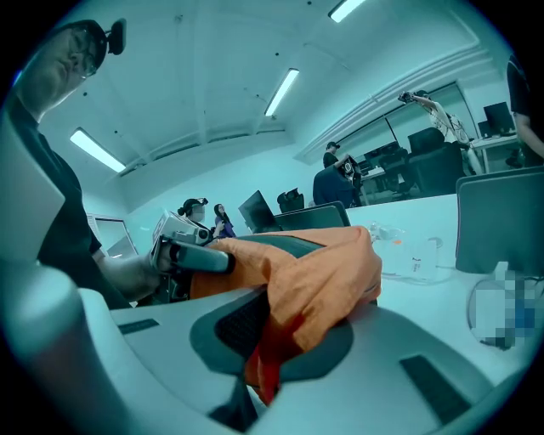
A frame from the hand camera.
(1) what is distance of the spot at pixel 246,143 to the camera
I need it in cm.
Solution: 312.7
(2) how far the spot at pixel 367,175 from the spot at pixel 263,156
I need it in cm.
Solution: 257.5
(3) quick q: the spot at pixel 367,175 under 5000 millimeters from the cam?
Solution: yes
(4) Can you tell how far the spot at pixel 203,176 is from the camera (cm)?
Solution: 263.5
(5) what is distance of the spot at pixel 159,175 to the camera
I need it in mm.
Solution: 2271
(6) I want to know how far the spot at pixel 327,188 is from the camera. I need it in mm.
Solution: 1242
